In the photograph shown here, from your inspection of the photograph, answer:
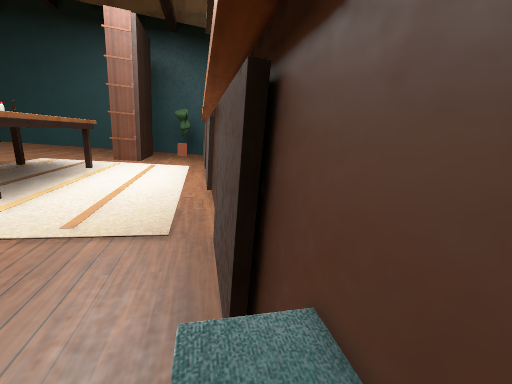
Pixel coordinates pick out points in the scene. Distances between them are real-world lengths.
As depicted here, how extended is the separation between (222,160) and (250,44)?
15.81 inches

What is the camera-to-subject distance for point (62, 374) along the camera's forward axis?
0.640m

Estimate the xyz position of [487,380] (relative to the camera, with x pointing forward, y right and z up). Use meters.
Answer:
(0.123, 0.130, -0.106)

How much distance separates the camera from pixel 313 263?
0.308 meters

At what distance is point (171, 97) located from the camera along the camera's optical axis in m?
6.381

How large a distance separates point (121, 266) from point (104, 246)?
276 millimetres

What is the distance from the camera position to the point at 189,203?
224.0cm

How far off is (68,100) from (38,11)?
1990 mm

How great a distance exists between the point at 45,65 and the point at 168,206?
6597mm

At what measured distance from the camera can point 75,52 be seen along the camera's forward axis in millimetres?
5602

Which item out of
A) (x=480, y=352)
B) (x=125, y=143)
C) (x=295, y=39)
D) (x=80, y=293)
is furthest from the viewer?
(x=125, y=143)

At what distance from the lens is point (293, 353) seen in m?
0.237

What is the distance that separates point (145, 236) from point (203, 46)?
6560 mm

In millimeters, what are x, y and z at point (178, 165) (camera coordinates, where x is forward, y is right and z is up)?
(4422, -1568, 536)

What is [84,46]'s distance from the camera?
5.614 meters

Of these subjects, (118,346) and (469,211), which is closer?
(469,211)

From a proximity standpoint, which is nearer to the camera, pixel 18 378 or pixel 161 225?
pixel 18 378

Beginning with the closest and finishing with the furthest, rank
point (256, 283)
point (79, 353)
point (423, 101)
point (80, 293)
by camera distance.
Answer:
point (423, 101)
point (256, 283)
point (79, 353)
point (80, 293)

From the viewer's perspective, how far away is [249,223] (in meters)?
0.537

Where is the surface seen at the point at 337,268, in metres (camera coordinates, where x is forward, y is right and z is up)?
(0.256, 0.095, -0.089)

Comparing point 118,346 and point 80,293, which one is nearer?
point 118,346

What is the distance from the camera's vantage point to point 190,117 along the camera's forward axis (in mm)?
6640

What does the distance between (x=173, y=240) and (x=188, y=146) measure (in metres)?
5.863
